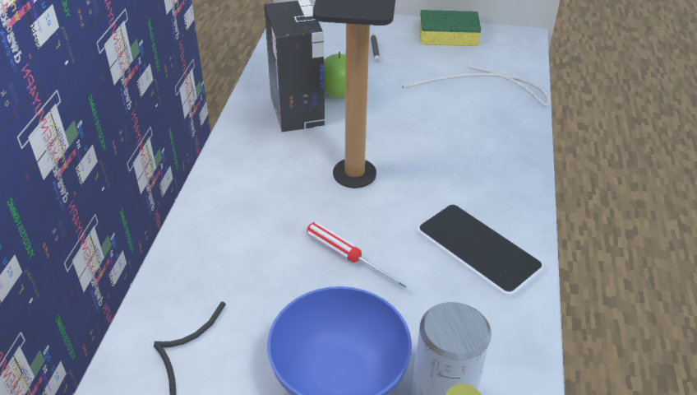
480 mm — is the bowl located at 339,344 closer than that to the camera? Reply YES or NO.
NO

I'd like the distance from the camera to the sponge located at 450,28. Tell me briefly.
It's about 1253 mm away.

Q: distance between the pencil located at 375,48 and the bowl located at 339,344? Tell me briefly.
Roughly 611 mm in a straight line.

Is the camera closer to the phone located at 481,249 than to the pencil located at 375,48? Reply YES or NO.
YES

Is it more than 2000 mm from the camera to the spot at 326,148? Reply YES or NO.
NO

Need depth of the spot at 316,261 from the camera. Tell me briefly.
I'd say 894 mm.

